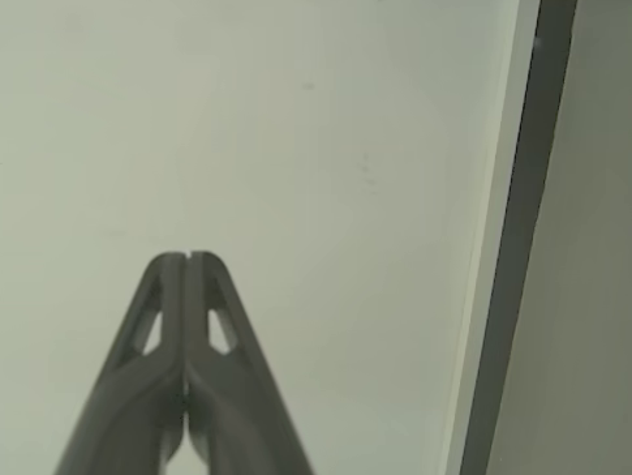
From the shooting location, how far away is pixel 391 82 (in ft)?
2.167

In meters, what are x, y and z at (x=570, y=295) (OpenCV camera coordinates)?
(0.273, 0.063, 0.741)

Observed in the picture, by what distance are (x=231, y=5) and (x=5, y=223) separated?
31.0 cm

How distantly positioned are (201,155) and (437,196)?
0.875 feet

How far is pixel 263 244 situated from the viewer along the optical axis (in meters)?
0.698

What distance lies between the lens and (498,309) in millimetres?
819

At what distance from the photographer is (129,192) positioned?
632 millimetres

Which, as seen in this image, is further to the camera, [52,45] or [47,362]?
[47,362]

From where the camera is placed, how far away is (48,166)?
598 mm

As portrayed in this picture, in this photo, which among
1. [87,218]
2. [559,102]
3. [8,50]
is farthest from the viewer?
[559,102]

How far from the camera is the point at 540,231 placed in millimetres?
774

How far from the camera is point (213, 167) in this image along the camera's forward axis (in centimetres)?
64.6

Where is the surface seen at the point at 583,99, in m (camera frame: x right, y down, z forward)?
(0.265, -0.139, 0.690)

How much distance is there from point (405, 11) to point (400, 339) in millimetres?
382

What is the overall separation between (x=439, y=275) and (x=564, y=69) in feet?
0.837

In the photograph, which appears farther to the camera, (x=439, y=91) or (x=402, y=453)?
(x=402, y=453)

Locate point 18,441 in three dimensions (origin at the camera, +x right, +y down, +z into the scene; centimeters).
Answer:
(-35.8, 24.7, 71.8)

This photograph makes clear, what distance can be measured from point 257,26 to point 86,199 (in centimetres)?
23.8

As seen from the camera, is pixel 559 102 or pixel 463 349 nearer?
pixel 559 102

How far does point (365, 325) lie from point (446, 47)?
0.324m

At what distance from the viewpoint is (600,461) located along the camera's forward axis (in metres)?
0.718

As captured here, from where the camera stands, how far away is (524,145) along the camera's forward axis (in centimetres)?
72.7

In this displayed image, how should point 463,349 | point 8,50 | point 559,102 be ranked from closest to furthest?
point 8,50 < point 559,102 < point 463,349
